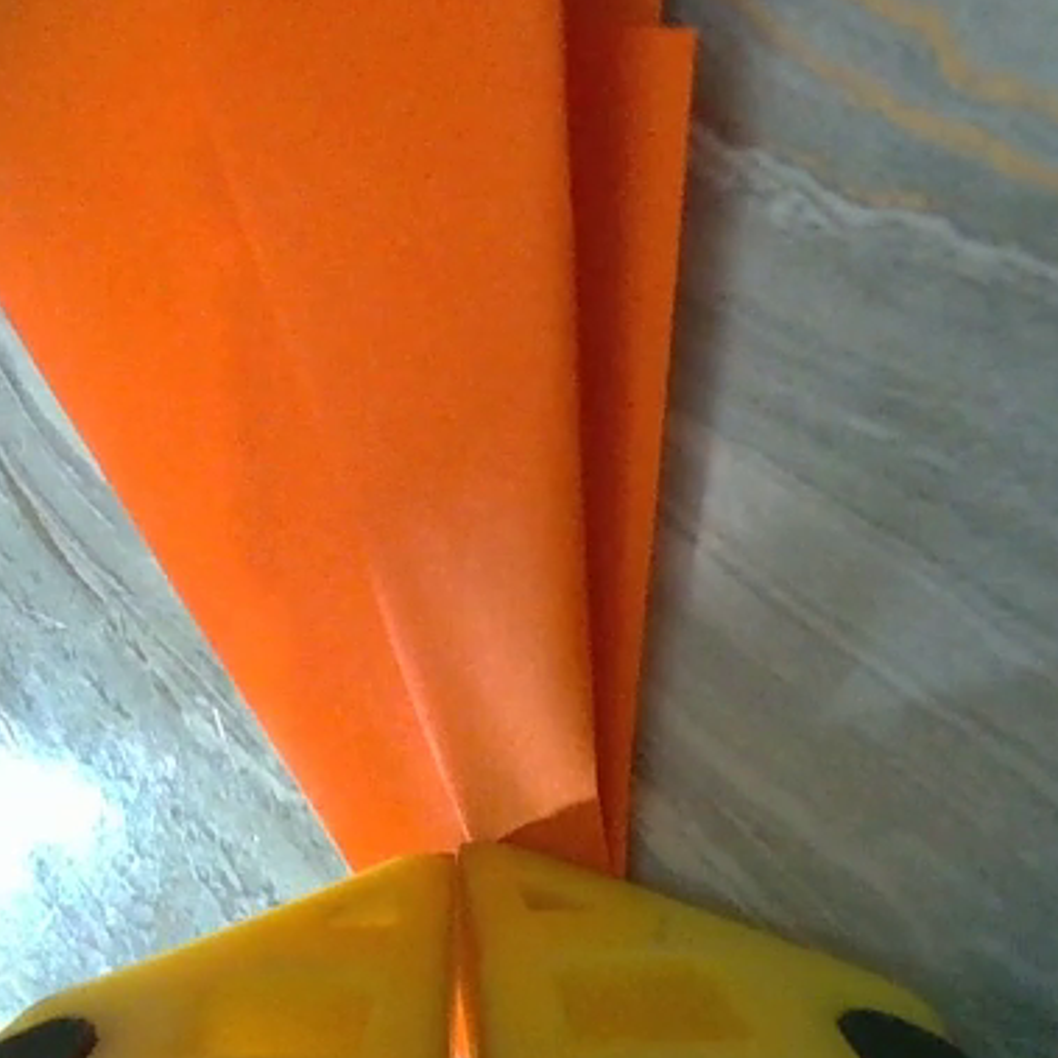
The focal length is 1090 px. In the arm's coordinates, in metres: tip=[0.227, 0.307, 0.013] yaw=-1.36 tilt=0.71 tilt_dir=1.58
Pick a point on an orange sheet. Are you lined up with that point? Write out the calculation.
Orange sheet: pixel (238, 124)
Spot straight below the gripper: (481, 893)
Offset right in the image ≈ -0.013 m
Offset up in the image ≈ 0.063 m
Image right, in the arm's axes = (cos(yaw), sin(yaw)) = (cos(-1.36), sin(-1.36)) = (0.209, -0.978)
Image up, in the arm's axes = (-sin(yaw), cos(yaw)) = (0.978, 0.209)
Move = offset right × image right + offset up × image up = -0.013 × (0.209, -0.978) + 0.063 × (0.978, 0.209) = (0.059, 0.026) m
Target = tip + move = (0.227, 0.307) + (0.059, 0.026) = (0.286, 0.333) m
Length of the move = √(0.059² + 0.026²) = 0.064 m
Lined up (within 0.02 m)? 0.064 ≥ 0.02, so no
